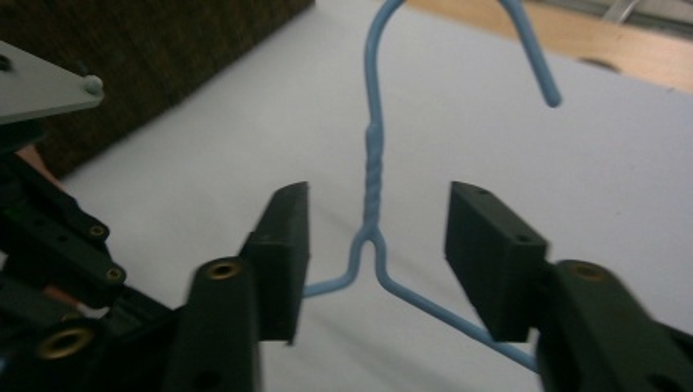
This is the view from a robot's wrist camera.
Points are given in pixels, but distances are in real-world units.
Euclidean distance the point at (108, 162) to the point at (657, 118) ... 16 inches
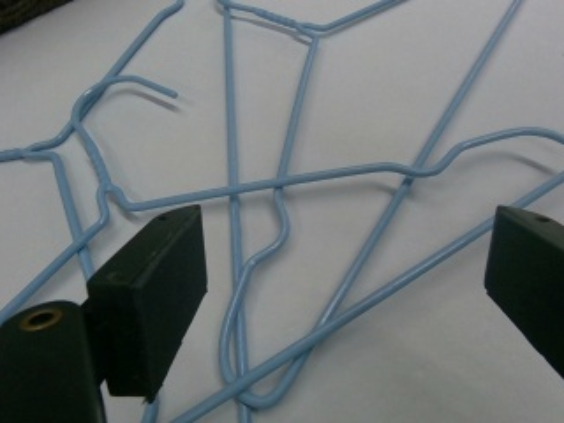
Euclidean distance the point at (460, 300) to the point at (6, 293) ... 8 inches
